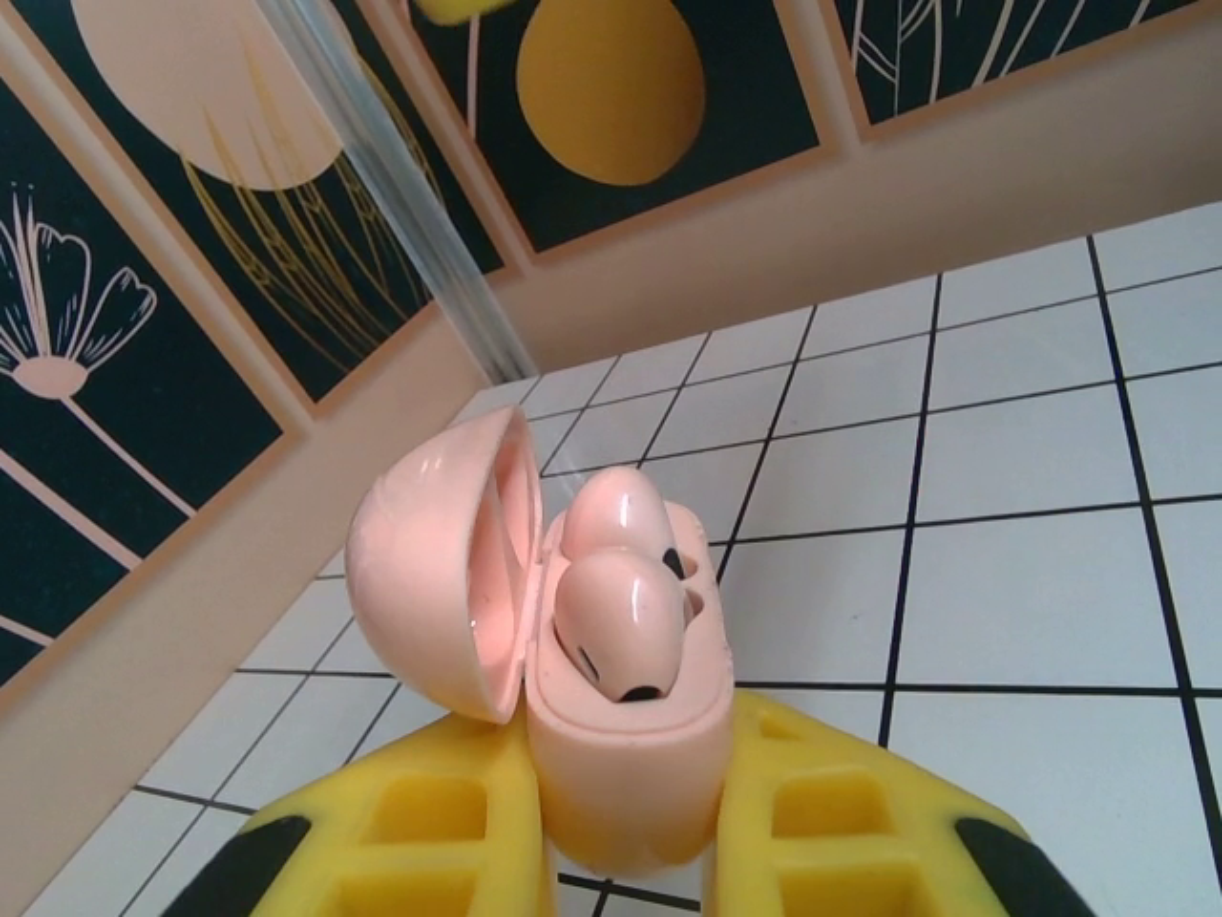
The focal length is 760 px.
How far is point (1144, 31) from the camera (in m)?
0.51
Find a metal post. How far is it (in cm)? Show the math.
Pixel: (401, 211)
Endpoints: (373, 200), (422, 172)
Size in the image = √((422 − 373)² + (200 − 172)²) = 56 px
Actual size ≈ 6.0 cm
Distance from the camera = focal length × actual size / size in the image = 760 × 6.0 / 56 = 81.4 cm
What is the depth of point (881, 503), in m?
0.41
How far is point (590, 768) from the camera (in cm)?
6.6
